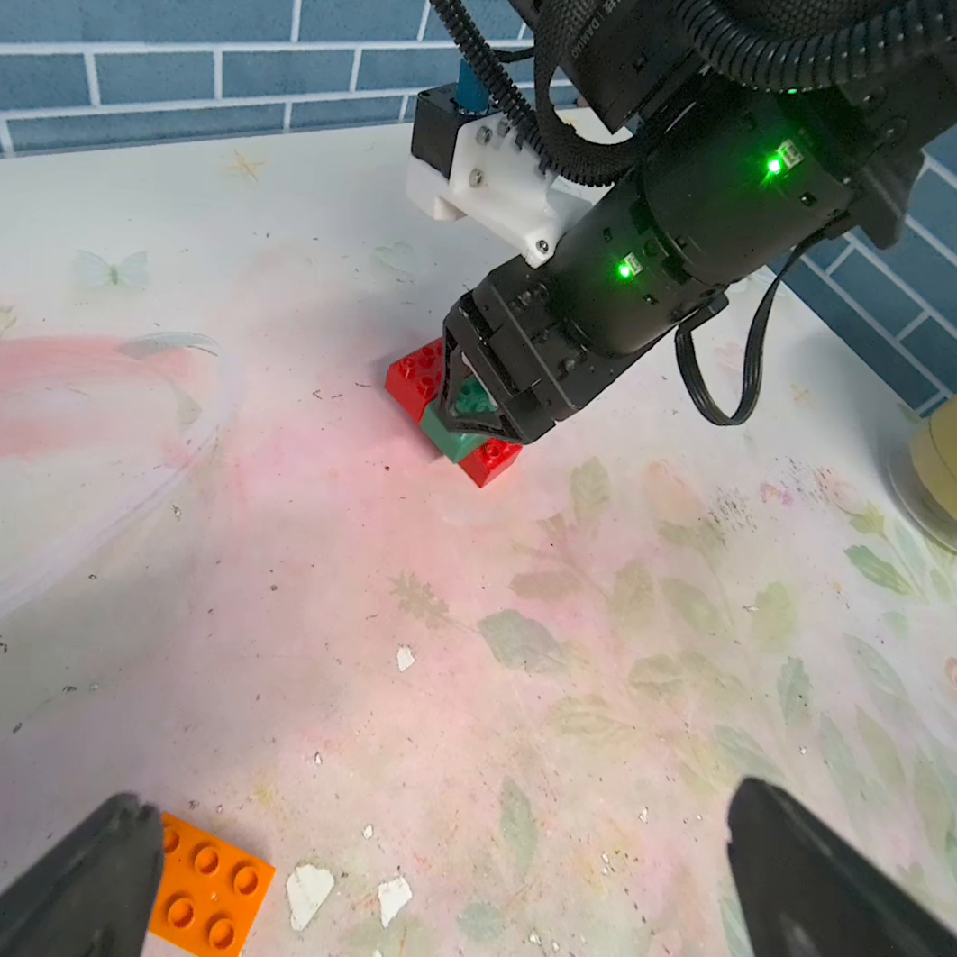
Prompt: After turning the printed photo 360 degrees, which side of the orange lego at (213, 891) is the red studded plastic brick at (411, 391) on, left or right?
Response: right

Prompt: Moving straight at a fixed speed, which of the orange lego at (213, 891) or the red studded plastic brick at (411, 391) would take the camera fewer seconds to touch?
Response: the orange lego

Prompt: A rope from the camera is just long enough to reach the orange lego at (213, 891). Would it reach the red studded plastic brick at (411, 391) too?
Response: no

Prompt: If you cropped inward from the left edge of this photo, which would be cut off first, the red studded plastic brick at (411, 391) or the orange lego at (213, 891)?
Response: the orange lego

